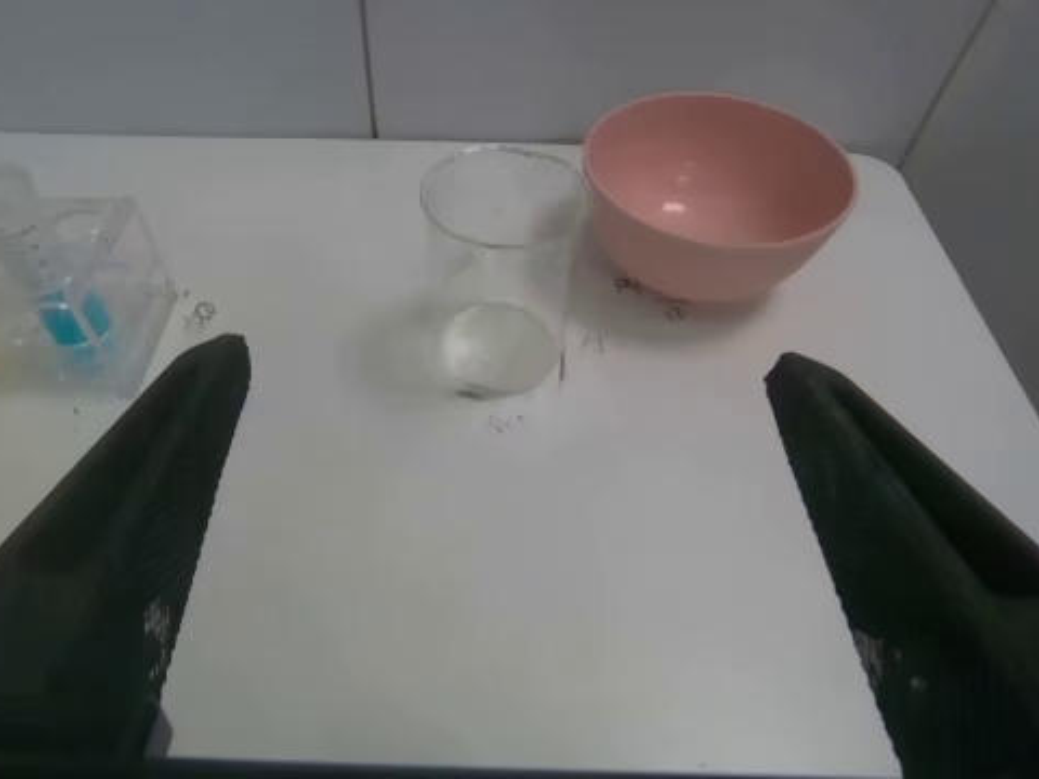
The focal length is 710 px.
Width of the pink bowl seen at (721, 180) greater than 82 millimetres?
Yes.
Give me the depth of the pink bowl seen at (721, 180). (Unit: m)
0.448 metres.
